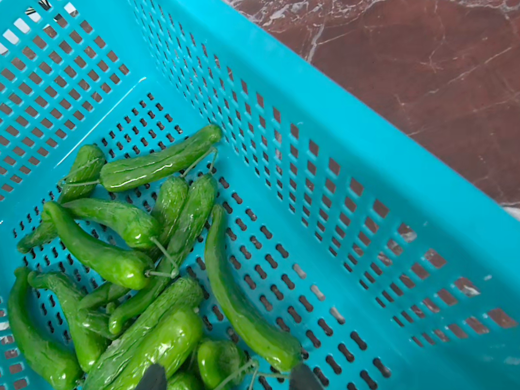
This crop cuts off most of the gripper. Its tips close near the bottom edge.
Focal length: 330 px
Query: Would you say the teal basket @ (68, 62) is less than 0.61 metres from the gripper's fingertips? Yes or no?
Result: yes
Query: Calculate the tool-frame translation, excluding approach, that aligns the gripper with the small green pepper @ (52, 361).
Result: left 11.3 centimetres, down 9.9 centimetres
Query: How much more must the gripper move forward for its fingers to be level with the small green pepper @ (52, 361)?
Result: 8.2 centimetres
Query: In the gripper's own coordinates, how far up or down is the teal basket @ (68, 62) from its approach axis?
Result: up 5.8 centimetres
